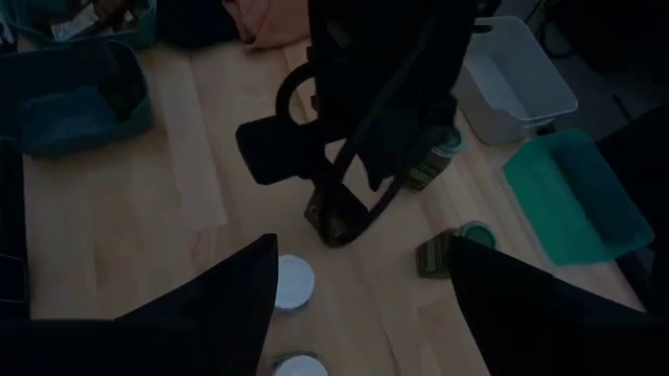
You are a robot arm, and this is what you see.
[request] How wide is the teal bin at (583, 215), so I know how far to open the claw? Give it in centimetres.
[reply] About 14.1cm across.
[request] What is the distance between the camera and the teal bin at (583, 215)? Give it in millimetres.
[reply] It's roughly 530mm from the lens.
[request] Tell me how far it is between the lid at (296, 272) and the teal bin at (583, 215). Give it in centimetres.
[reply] Best guess: 48.7cm.
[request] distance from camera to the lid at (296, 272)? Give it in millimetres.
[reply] That's 291mm.
